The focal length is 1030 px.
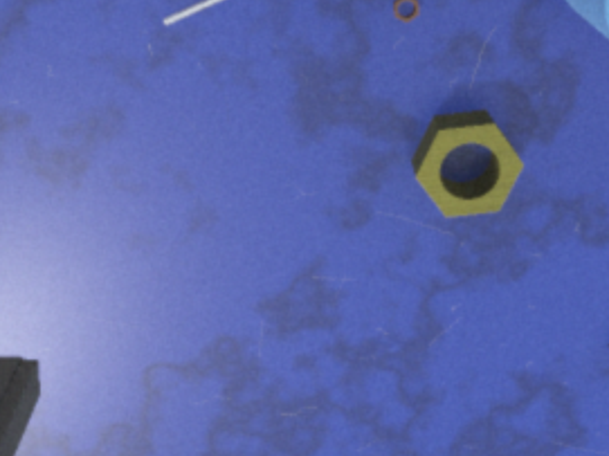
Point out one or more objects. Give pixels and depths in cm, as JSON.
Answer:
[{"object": "nut", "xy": [412, 14], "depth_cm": 41.4}]

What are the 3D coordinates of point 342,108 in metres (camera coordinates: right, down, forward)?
(0.016, -0.050, 0.433)

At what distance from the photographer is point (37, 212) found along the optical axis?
1.479 ft

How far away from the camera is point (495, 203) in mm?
429

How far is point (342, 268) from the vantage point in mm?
463

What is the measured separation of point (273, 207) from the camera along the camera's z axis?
0.451 meters

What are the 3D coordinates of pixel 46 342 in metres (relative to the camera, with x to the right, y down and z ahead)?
(-0.119, 0.053, 0.477)

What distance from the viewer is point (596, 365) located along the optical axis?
485 millimetres

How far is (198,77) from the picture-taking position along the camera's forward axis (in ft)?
1.401

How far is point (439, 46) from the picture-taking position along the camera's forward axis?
1.387ft

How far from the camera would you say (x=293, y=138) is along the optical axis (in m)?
0.438
